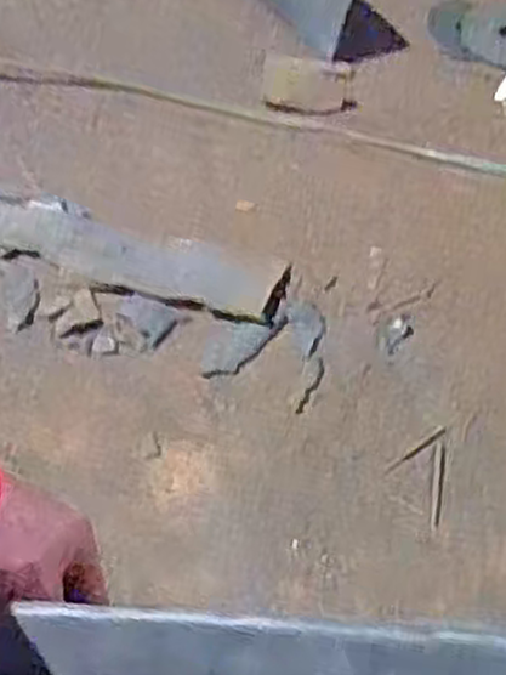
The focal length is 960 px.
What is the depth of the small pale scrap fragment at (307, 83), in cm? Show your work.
Opposite edges: (261, 79), (348, 92)
Real size ~ 8.0 cm
Apparent size = sqrt((348 - 261)**2 + (92 - 79)**2) = 88 px
Distance from the camera = focal length * real size / apparent size = 960 * 8.0 / 88 = 87.3 cm
